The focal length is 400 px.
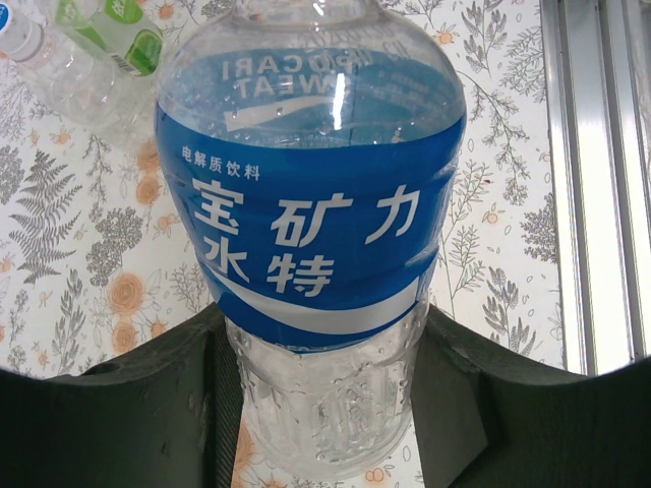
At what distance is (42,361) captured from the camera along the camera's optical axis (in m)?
0.396

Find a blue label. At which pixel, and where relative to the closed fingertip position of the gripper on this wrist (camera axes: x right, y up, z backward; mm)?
(309, 234), offset (-3, 20, 85)

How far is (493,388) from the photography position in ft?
0.201

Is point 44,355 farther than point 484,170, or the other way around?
point 44,355

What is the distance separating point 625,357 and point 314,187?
0.308 metres

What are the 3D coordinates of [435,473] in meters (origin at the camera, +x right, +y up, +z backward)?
(0.028, -0.056, -0.096)

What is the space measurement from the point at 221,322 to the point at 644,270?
1.002 feet

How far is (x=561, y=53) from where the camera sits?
32.4cm

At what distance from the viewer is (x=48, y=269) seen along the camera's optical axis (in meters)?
0.419

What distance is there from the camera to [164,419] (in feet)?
0.233

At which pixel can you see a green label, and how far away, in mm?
(107,46), 365 mm

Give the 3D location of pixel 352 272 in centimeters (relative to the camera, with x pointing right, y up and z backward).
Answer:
(0.5, -0.5, -7.0)

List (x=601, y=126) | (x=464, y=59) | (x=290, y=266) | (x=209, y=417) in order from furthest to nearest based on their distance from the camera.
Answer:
(x=464, y=59) > (x=601, y=126) > (x=209, y=417) > (x=290, y=266)

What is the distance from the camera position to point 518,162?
315 millimetres

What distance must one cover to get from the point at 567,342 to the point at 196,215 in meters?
0.297

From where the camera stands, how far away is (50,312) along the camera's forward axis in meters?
0.407

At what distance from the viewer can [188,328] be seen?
102mm

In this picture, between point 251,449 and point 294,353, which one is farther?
point 251,449

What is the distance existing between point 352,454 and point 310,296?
0.226 feet
